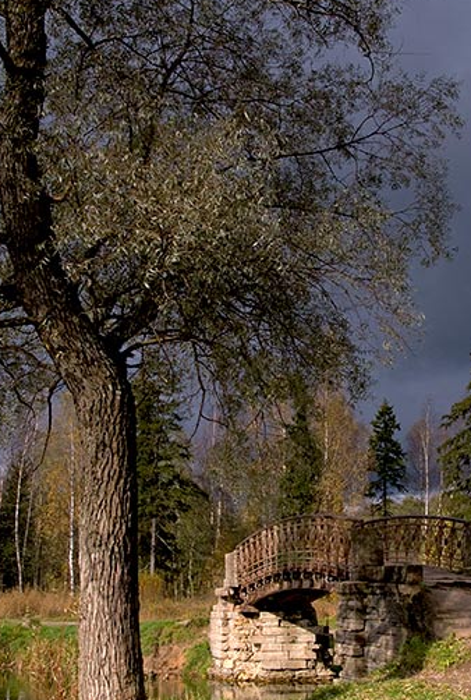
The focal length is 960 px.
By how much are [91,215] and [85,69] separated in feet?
8.63

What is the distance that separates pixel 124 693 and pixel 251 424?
351cm

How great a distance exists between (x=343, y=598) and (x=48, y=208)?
10.5 meters

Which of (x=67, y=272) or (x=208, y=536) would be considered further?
(x=208, y=536)

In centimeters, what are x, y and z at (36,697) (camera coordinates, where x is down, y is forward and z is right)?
(700, 1961, -399)

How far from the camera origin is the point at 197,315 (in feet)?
32.6

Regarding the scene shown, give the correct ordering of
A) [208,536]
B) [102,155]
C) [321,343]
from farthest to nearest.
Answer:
[208,536] > [321,343] > [102,155]

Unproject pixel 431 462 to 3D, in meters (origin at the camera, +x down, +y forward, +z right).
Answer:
(4.63, 39.36, 8.07)

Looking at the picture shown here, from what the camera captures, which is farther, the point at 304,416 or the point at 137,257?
the point at 304,416

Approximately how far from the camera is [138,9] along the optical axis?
35.2ft

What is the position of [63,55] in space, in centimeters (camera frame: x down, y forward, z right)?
(-309, 1027, -180)

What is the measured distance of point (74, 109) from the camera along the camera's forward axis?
29.3 ft

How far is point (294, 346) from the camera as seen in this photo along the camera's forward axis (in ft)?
34.9

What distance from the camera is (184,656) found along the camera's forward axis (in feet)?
85.9

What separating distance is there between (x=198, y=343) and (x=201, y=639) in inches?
707

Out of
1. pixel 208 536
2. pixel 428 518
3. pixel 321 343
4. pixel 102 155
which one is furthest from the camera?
pixel 208 536

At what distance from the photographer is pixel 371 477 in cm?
4079

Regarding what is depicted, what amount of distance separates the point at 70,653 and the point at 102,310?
1549 centimetres

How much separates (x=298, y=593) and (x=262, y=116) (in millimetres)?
15402

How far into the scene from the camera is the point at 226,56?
10.8 m

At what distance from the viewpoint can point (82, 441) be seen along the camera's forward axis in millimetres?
9257

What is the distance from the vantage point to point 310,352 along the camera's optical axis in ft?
35.0

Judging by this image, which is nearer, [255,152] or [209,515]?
[255,152]
